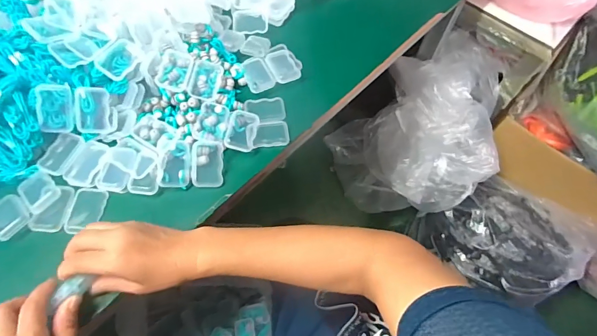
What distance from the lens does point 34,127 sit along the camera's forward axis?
0.422m

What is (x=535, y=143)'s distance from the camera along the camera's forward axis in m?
0.847

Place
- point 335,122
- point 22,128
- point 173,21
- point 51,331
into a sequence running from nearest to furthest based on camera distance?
1. point 51,331
2. point 22,128
3. point 173,21
4. point 335,122

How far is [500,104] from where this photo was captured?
2.785ft

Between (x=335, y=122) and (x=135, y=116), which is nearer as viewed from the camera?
(x=135, y=116)

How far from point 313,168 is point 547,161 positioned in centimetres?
67.2

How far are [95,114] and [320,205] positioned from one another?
0.907m

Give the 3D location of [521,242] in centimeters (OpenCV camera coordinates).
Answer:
(52.9, 17.7, 86.3)

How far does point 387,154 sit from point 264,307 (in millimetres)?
505

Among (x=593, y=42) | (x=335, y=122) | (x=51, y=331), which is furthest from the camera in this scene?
(x=335, y=122)

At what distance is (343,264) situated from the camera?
372mm

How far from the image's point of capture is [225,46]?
1.699 ft

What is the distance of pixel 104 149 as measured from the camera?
44.9 cm

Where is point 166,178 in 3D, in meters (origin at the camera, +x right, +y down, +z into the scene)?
(-0.162, 0.013, 0.447)

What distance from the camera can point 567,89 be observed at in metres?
0.803

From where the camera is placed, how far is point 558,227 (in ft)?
3.107

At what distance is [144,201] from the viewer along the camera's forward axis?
0.439 m

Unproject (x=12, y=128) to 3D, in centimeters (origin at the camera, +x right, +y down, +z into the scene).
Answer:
(-33.0, -4.6, 41.9)

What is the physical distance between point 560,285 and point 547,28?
580 mm

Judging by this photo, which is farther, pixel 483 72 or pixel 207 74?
pixel 483 72

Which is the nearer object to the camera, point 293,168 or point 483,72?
point 483,72

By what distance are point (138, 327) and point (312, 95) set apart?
50.9 centimetres

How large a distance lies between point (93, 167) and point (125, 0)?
0.245m
